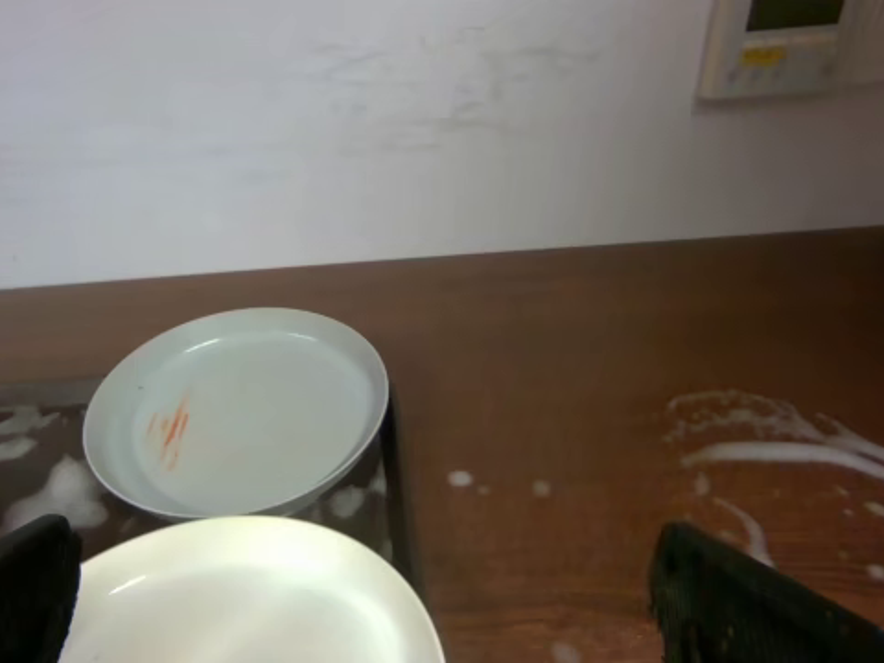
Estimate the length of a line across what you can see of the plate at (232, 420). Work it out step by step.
Physical span ≈ 18.4 cm
Edges: (84, 422), (386, 404)
Apparent span = √((386 − 84)² + (422 − 404)²) = 303 px
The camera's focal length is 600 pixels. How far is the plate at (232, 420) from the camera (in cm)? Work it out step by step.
Distance from the camera = focal length × physical span / apparent span = 600 × 18.4 / 303 = 36.4 cm
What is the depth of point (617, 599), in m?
0.270
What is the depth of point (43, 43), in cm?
51.8
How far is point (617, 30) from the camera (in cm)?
52.7
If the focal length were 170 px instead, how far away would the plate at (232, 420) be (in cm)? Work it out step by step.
Distance from the camera = focal length × physical span / apparent span = 170 × 18.4 / 303 = 10.3 cm
